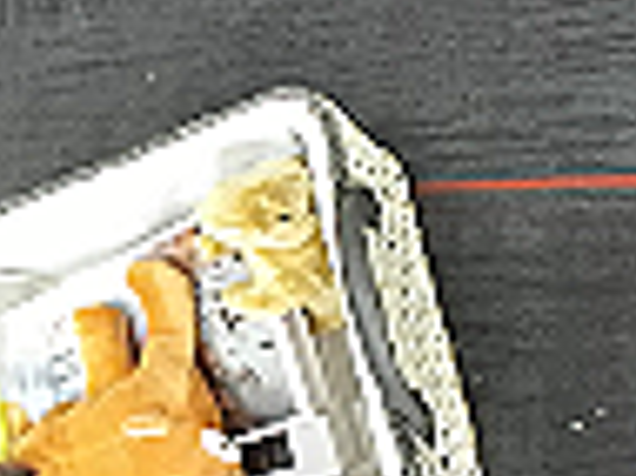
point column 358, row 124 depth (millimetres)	531
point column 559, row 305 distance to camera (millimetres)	448
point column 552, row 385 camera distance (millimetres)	441
